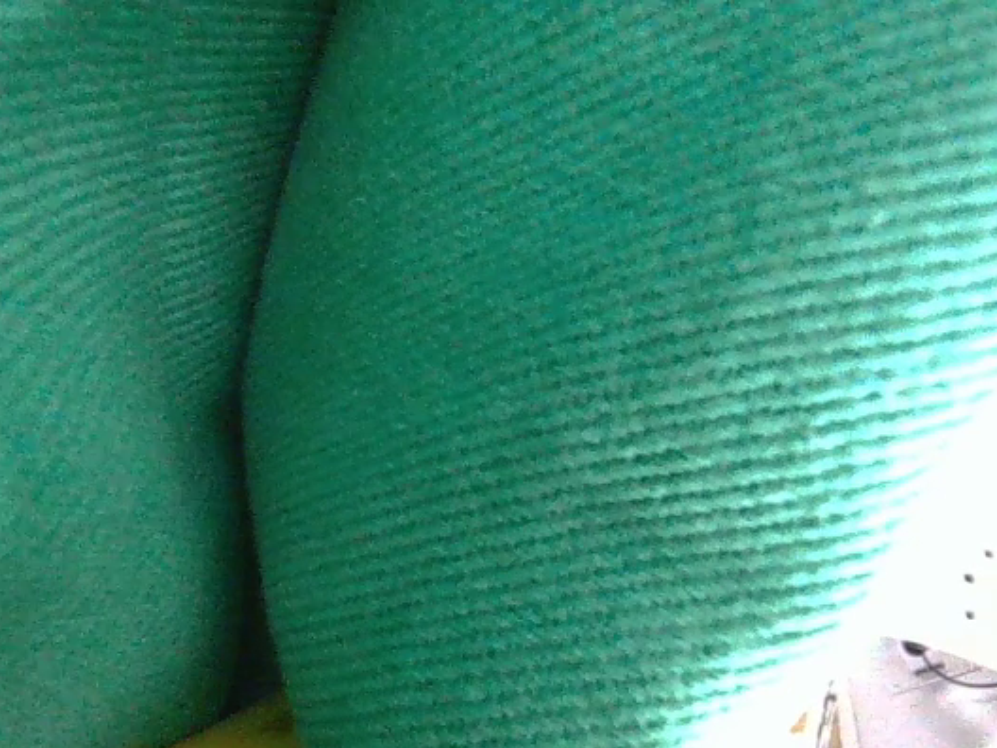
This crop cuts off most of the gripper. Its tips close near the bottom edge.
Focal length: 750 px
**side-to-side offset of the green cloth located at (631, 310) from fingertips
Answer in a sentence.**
To line the gripper up with the green cloth located at (631, 310), it needs to move 15mm to the right.

